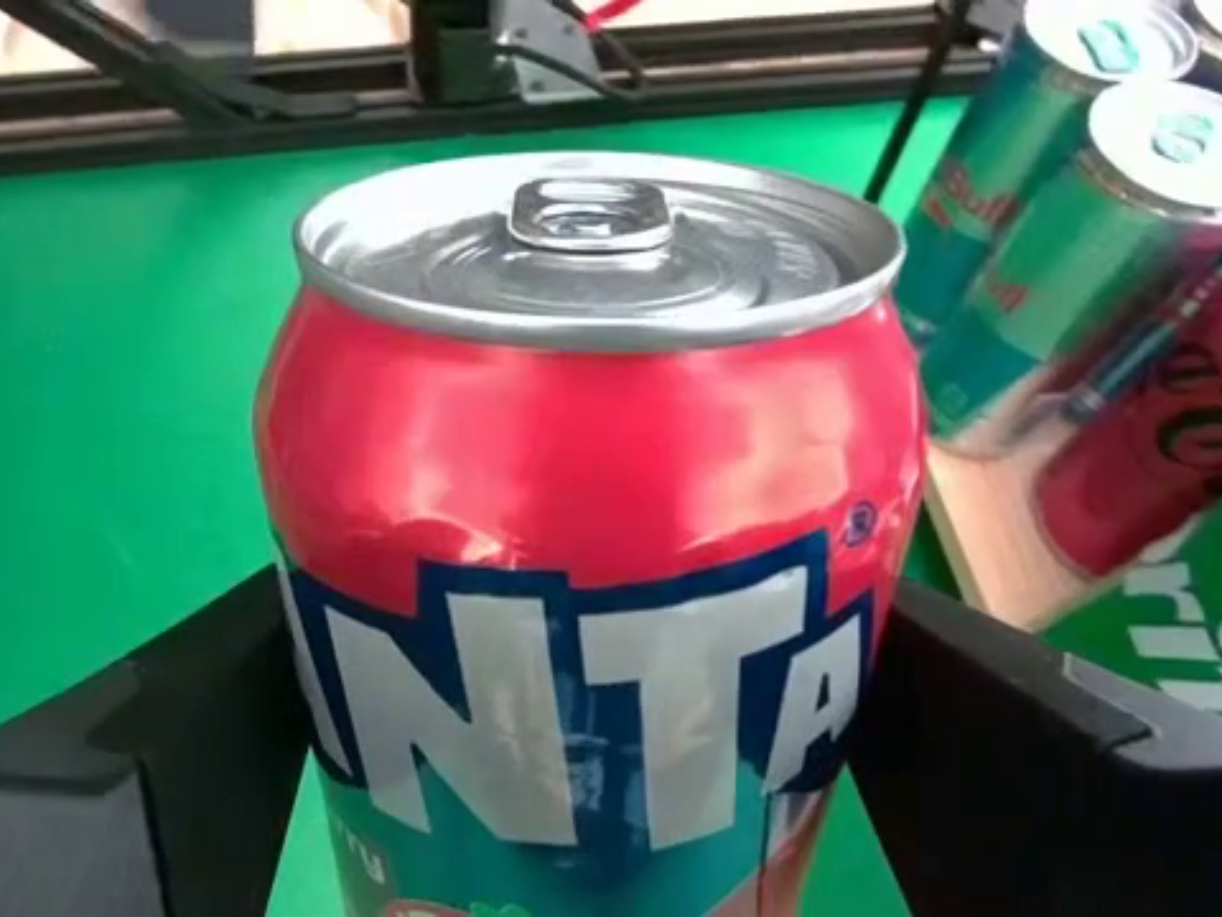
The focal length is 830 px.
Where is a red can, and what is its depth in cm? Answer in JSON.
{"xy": [589, 398], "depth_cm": 6.1}
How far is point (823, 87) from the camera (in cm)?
50.6
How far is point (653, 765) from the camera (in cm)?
6.9
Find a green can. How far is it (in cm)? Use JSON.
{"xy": [1205, 625], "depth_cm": 19.8}
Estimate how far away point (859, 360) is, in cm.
6.7
